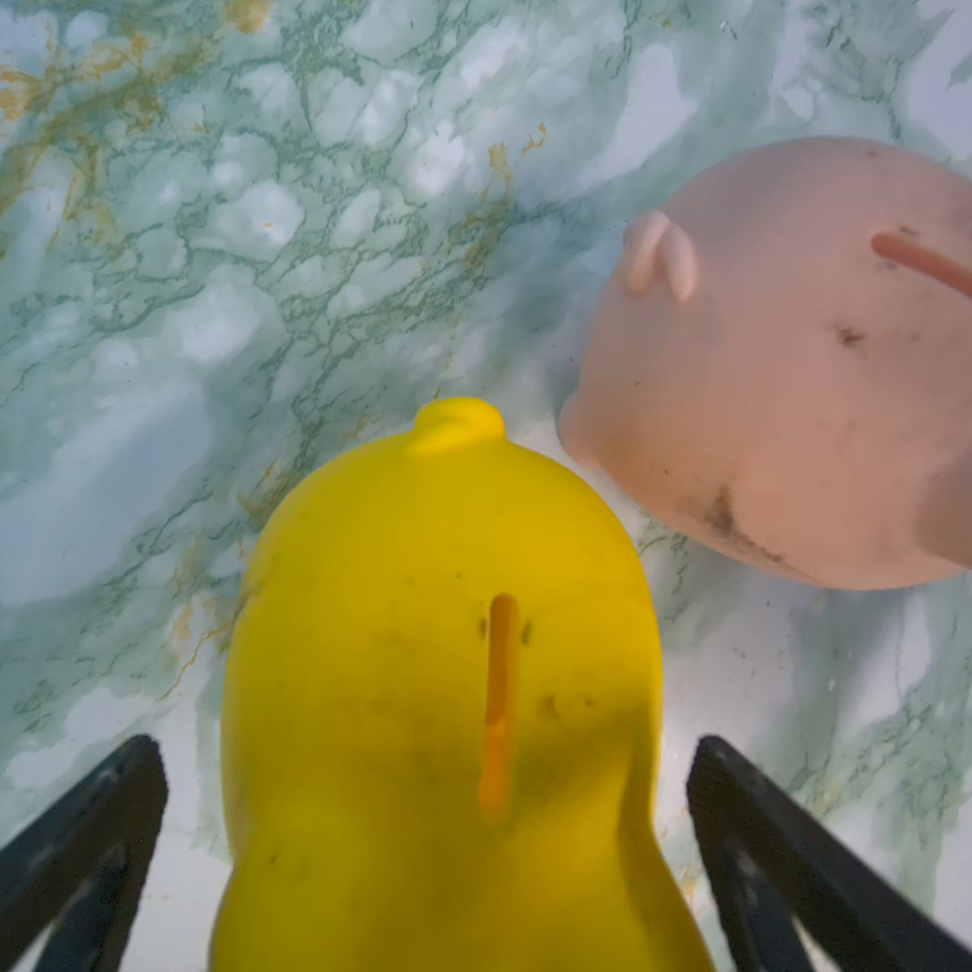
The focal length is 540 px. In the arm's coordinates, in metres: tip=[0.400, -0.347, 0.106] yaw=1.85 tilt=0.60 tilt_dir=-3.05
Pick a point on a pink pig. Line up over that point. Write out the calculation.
Pink pig: pixel (856, 346)
Where the gripper would land: (415, 766)
Offset right in the picture ~ 0.088 m
Offset up in the picture ~ 0.071 m
Picture right, in the arm's axes = (cos(yaw), sin(yaw)) = (cos(1.85), sin(1.85)) = (-0.276, 0.961)
Picture up, in the arm's axes = (-sin(yaw), cos(yaw)) = (-0.961, -0.276)
Move = offset right * picture right + offset up * picture up = 0.088 * (-0.276, 0.961) + 0.071 * (-0.961, -0.276) = (-0.093, 0.065) m
New position = tip + move = (0.400, -0.347) + (-0.093, 0.065) = (0.307, -0.282) m
Length of the move = sqrt((-0.093)**2 + 0.065**2) = 0.113 m
Lined up already (within 0.02 m)? 0.113 >= 0.02, so no
